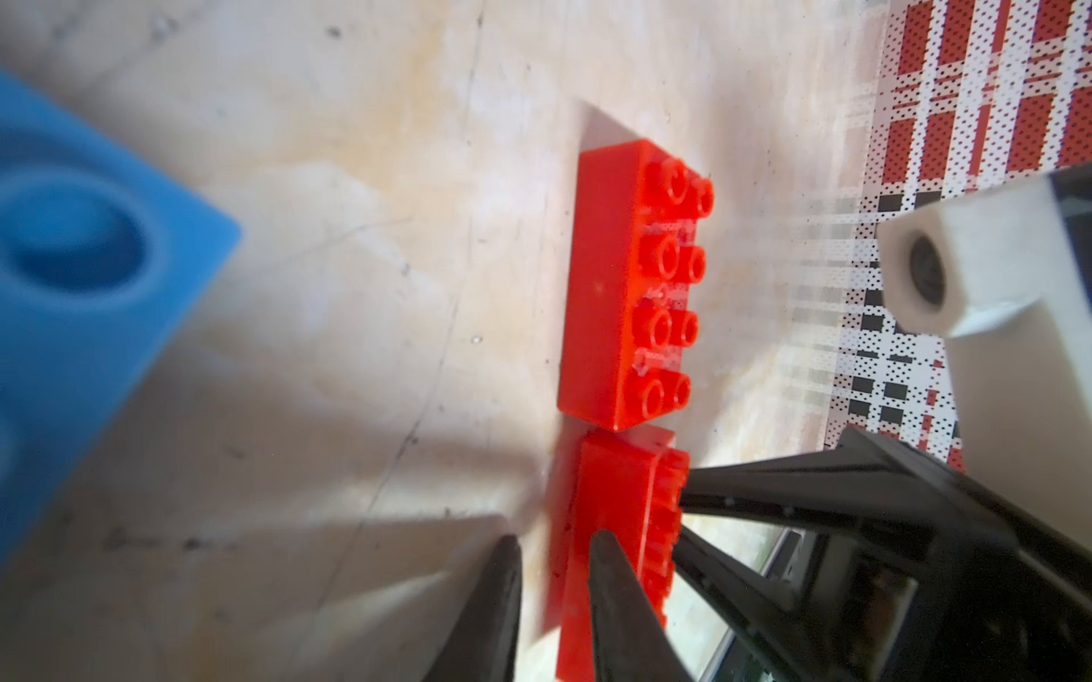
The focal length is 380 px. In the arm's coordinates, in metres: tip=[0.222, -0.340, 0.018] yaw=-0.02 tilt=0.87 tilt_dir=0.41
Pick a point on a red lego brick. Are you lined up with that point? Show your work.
Red lego brick: at (642, 197)
Going straight down, the gripper lands at: (531, 541)
Error right in the image: about 0.016 m
Error up in the image: about 0.079 m
Image right, in the arm's axes = (cos(yaw), sin(yaw)) = (cos(-0.02), sin(-0.02)) = (1.000, -0.020)
Image up, in the arm's axes = (-sin(yaw), cos(yaw)) = (0.020, 1.000)
Move = error right * image right + error up * image up = 0.016 * (1.000, -0.020) + 0.079 * (0.020, 1.000) = (0.018, 0.079) m
New position = tip + move = (0.222, -0.340) + (0.018, 0.079) = (0.240, -0.261) m
Length of the move = sqrt(0.018^2 + 0.079^2) = 0.081 m
Lined up (within 0.02 m)? 0.081 >= 0.02, so no
